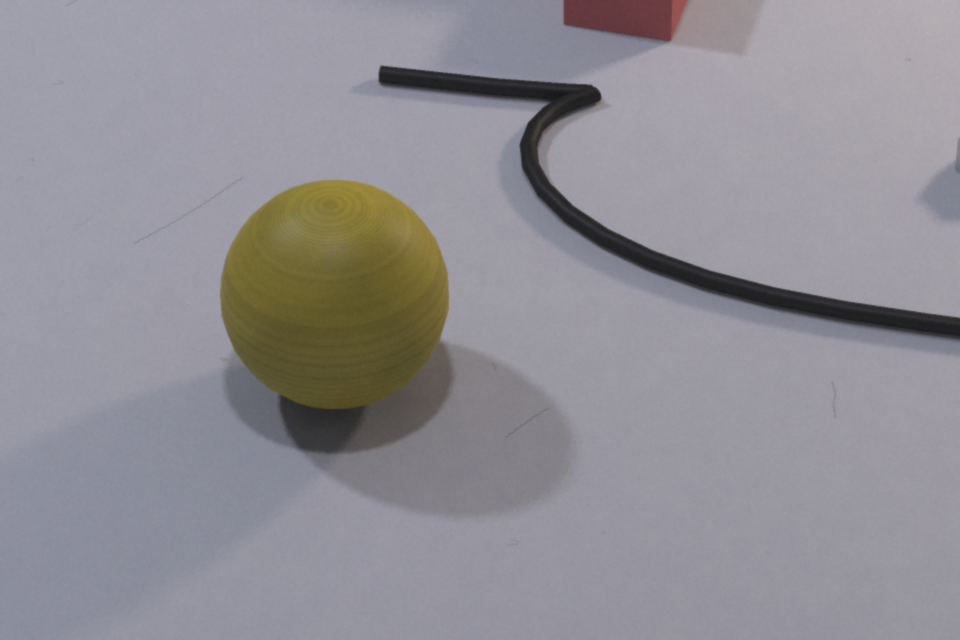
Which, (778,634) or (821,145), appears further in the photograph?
(821,145)

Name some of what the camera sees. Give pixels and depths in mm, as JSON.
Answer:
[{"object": "ball", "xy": [334, 294], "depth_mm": 1022}]

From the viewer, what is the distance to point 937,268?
112.3 centimetres

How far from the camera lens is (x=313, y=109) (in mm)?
1194

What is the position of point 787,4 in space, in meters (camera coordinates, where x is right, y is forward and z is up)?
(0.115, 1.241, 0.118)

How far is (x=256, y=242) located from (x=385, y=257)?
41mm

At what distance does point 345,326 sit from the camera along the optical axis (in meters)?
1.02

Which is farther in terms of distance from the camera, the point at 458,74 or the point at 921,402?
the point at 458,74

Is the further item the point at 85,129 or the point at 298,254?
the point at 85,129

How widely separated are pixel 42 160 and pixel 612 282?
0.21 m

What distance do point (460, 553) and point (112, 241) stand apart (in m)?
0.20

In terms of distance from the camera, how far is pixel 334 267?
102.3 cm

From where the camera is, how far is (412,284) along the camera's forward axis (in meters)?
1.03

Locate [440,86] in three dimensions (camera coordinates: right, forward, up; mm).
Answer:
(-14, 1199, 84)

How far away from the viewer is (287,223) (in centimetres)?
103.2

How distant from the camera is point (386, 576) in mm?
1013

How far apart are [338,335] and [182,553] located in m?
0.08

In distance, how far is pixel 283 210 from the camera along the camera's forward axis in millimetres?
1038
